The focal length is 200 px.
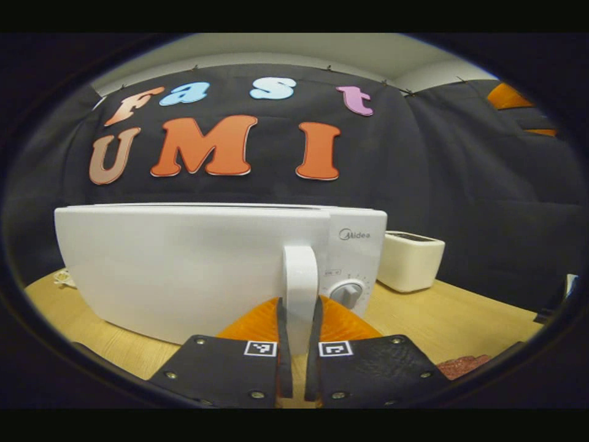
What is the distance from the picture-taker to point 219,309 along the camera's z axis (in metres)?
0.133

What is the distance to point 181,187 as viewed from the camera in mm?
623

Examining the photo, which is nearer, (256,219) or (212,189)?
(256,219)

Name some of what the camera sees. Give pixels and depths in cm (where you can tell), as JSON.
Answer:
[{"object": "dial", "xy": [348, 293]}, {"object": "white microwave", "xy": [187, 270], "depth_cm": 12.5}, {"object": "toaster", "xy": [409, 261], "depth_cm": 32.9}]

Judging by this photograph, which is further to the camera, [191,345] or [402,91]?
[402,91]

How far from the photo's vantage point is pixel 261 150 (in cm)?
65.3

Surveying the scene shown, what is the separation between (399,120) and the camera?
0.719 metres

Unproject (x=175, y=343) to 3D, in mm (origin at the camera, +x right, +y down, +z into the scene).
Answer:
(-127, 147, 140)

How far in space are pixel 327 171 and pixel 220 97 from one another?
0.567 m

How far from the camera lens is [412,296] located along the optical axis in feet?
1.076

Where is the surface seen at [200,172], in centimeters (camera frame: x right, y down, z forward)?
(-33.4, -19.8, 62.8)

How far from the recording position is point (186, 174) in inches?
24.38

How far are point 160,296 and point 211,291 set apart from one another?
0.170 feet

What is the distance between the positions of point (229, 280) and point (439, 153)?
94.4 cm

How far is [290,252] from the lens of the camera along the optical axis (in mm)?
127

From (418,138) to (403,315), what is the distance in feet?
2.903

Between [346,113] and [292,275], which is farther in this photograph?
[346,113]

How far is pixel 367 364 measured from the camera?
0.167 ft
